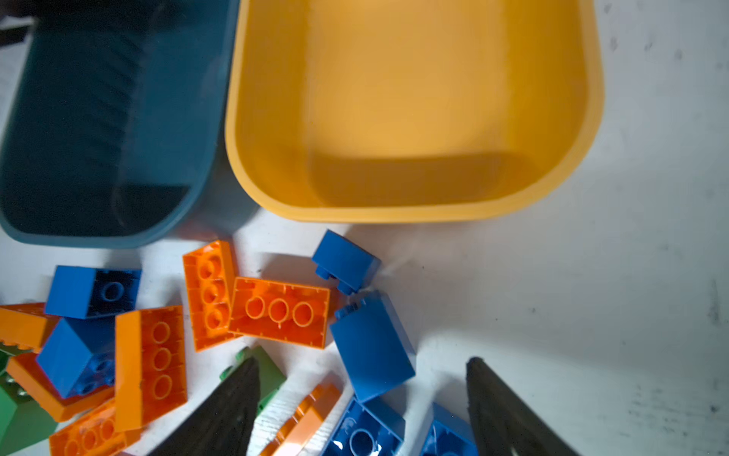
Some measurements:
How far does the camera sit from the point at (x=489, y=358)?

14.5 cm.

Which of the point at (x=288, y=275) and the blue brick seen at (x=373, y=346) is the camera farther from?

The point at (x=288, y=275).

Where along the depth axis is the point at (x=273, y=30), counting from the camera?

15.9 cm.

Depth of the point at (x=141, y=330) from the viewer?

16.3 cm.

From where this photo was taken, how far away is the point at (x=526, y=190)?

9.4 cm.

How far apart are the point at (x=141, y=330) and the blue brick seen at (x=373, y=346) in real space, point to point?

15.1 cm.

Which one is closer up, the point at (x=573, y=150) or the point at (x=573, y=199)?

The point at (x=573, y=150).

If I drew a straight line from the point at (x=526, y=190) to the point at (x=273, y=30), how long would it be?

16.7 cm.

